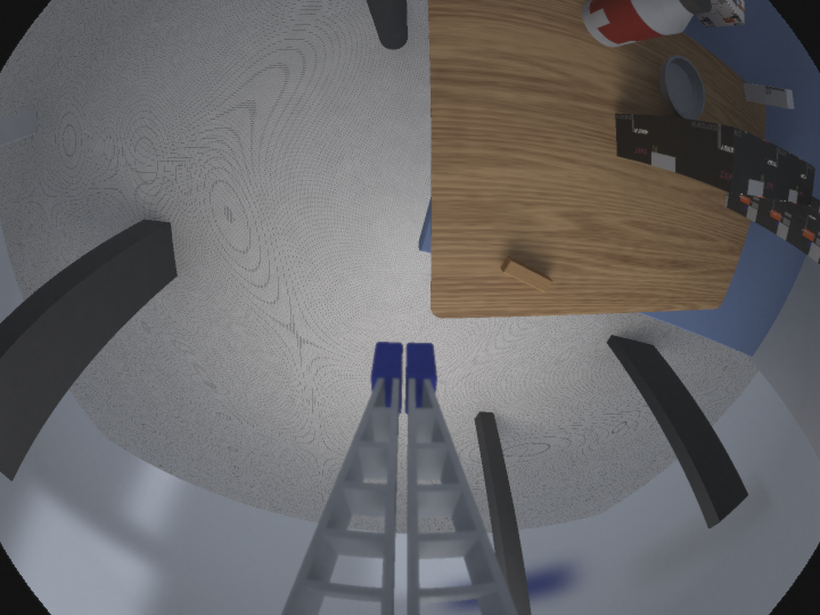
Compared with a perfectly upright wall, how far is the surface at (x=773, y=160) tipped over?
~90°

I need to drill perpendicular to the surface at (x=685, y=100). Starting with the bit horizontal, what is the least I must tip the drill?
~89°

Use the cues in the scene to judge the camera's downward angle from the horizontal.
~57°

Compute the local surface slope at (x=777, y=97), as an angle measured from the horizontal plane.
~90°

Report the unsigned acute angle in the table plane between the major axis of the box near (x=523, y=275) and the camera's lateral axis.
~23°

